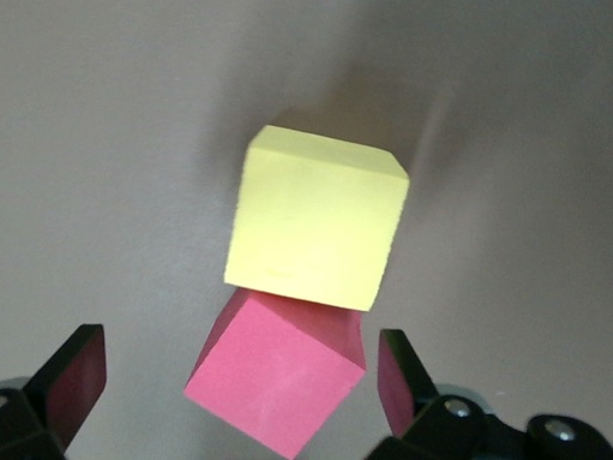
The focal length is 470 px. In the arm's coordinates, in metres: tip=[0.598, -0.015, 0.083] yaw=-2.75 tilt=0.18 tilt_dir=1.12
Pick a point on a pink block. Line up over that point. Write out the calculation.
Pink block: pixel (282, 358)
Where the gripper would land: (256, 309)
Gap right in the image ~ 0.010 m
Gap up in the image ~ -0.023 m
Image right, in the arm's axes = (cos(yaw), sin(yaw)) = (cos(-2.75), sin(-2.75)) = (-0.924, -0.382)
Image up, in the arm's axes = (-sin(yaw), cos(yaw)) = (0.382, -0.924)
Move = gap right * image right + gap up * image up = 0.010 * (-0.924, -0.382) + (-0.023) * (0.382, -0.924) = (-0.018, 0.017) m
New position = tip + move = (0.598, -0.015) + (-0.018, 0.017) = (0.580, 0.002) m
Length of the move = sqrt((-0.018)**2 + 0.017**2) = 0.025 m
Lined up to begin with (within 0.02 m)? 0.025 >= 0.02, so no
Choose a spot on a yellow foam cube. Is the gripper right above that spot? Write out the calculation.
Yellow foam cube: pixel (322, 198)
Where the gripper would land: (256, 309)
Gap right in the image ~ 0.027 m
Gap up in the image ~ 0.049 m
Image right, in the arm's axes = (cos(yaw), sin(yaw)) = (cos(-2.75), sin(-2.75)) = (-0.924, -0.382)
Image up, in the arm's axes = (-sin(yaw), cos(yaw)) = (0.382, -0.924)
Move = gap right * image right + gap up * image up = 0.027 * (-0.924, -0.382) + 0.049 * (0.382, -0.924) = (-0.006, -0.056) m
New position = tip + move = (0.598, -0.015) + (-0.006, -0.056) = (0.592, -0.071) m
Length of the move = sqrt((-0.006)**2 + (-0.056)**2) = 0.056 m
Lined up (within 0.02 m)? 0.056 >= 0.02, so no
